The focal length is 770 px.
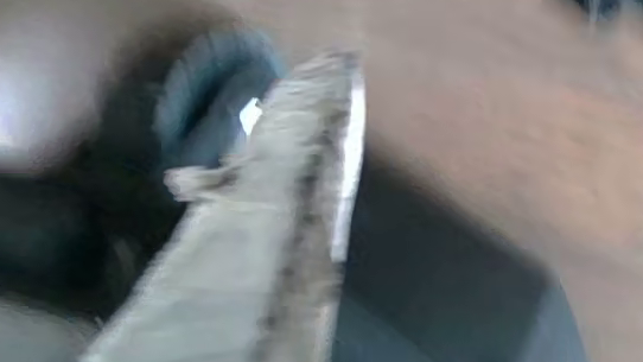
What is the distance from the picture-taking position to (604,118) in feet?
1.449

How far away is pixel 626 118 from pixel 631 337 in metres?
0.224

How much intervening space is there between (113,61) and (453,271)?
336 millimetres

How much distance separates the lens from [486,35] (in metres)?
0.443

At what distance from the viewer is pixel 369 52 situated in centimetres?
50.1

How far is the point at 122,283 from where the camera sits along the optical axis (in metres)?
0.355

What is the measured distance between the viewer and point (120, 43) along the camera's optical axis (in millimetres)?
623

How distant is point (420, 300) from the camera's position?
0.439 metres

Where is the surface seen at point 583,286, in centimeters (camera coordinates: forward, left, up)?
(56.1, -19.7, -8.1)

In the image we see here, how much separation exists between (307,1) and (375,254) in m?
0.168

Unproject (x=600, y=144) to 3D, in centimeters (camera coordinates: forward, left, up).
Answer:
(45.9, -17.4, 2.2)

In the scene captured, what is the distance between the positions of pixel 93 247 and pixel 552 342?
27.3cm

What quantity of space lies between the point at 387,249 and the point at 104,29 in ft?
0.988

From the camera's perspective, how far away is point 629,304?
21.68 inches

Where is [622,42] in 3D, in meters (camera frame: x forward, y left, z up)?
(0.400, -0.166, 0.077)

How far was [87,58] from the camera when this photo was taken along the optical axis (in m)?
0.662

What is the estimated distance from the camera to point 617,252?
0.519 m
